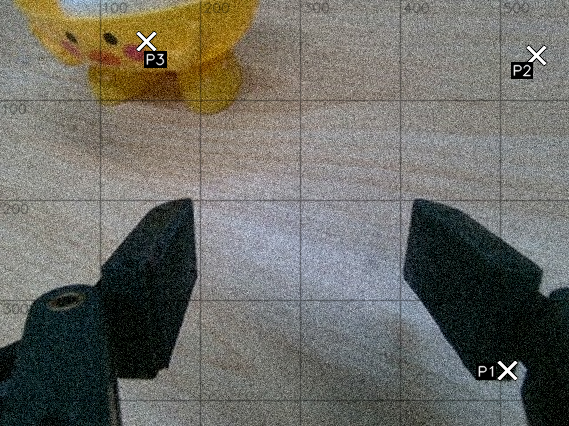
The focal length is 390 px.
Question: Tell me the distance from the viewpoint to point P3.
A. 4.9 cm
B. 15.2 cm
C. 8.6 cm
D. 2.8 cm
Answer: B. 15.2 cm

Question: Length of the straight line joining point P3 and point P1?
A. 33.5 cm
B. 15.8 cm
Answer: B. 15.8 cm

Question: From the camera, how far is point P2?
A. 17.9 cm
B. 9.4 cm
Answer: A. 17.9 cm

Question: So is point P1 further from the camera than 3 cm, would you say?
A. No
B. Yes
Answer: B. Yes

